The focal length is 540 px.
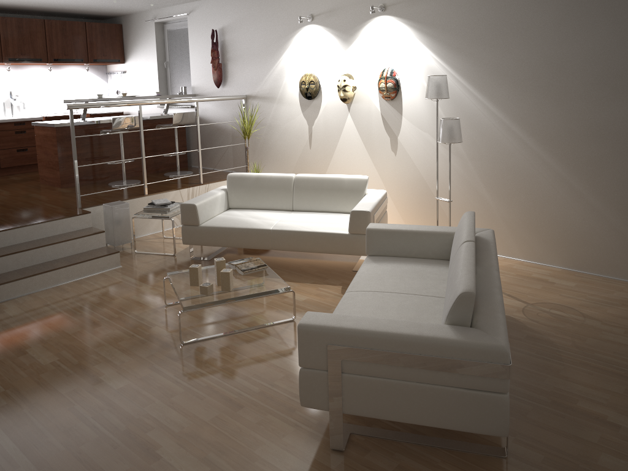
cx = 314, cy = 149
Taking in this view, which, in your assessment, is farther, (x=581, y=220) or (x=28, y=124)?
(x=28, y=124)

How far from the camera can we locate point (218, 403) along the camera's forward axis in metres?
2.79

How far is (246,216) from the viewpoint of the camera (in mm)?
5077

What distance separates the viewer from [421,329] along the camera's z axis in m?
2.30

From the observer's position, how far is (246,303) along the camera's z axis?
405 cm

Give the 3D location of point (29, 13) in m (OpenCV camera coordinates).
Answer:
(-4.28, -2.06, 8.09)

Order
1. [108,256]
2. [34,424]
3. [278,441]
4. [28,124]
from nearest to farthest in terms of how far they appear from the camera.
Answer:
[278,441] → [34,424] → [108,256] → [28,124]

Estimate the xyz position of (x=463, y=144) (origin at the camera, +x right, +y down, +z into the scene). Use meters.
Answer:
(1.40, -0.05, 5.04)

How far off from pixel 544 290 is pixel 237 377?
247cm

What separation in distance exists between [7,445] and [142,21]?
6.90 metres

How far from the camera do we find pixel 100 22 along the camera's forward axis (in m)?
8.51

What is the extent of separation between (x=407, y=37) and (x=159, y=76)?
4.46m

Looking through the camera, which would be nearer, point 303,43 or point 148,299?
point 148,299

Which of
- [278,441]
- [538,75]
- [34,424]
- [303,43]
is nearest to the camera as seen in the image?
[278,441]

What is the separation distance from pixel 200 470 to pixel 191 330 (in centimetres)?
137

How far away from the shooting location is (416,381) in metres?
2.26

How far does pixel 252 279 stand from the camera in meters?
3.85

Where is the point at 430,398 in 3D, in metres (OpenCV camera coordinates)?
(0.49, 1.04, 2.24)

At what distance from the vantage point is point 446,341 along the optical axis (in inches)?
86.6

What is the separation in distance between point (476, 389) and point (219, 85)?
18.7 ft

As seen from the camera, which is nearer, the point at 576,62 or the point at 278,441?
the point at 278,441

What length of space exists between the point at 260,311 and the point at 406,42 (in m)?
2.96

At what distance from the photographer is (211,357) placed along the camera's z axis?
326 cm
